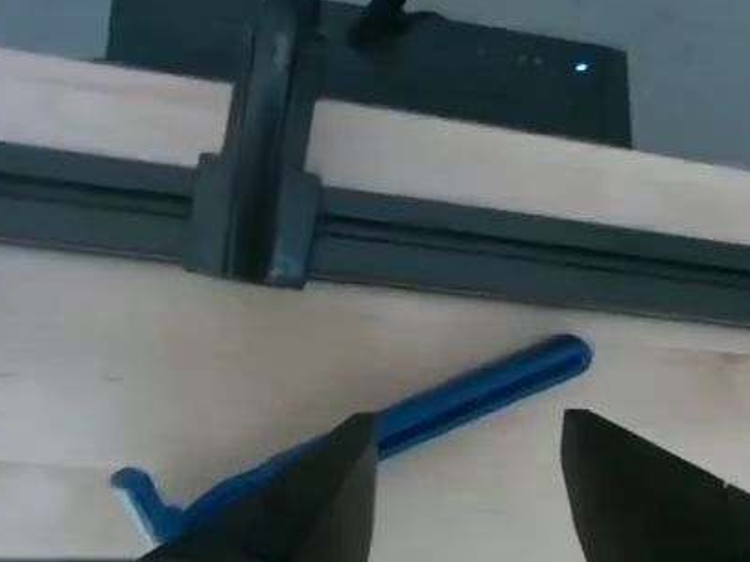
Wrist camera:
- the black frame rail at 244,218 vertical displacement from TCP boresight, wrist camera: up by 0.034 m
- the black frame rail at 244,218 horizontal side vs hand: left
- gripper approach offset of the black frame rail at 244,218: 0.027 m
